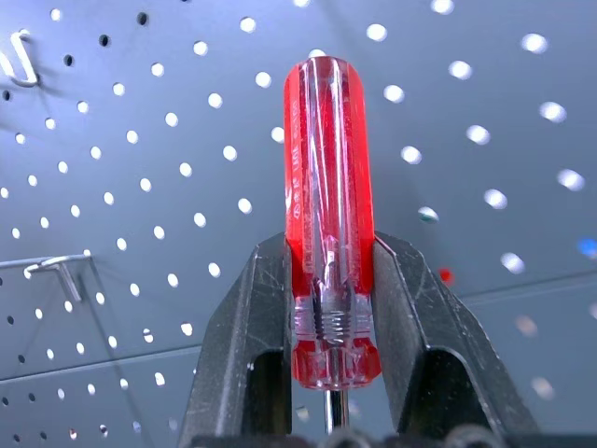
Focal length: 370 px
Would you say the point at (161, 281) is behind the red-handled screwdriver at (327, 215), depth-wise, from the camera's view?
Answer: Yes.
Find the distance between the point at (416, 75) and the camera. Give it in metres.
Answer: 0.148
How far into the scene is the point at (578, 73), counting from the camera? Give it in metres.
Answer: 0.133
Depth of the point at (185, 237) minus depth of the point at (467, 36)? Give it in metres.
Answer: 0.043
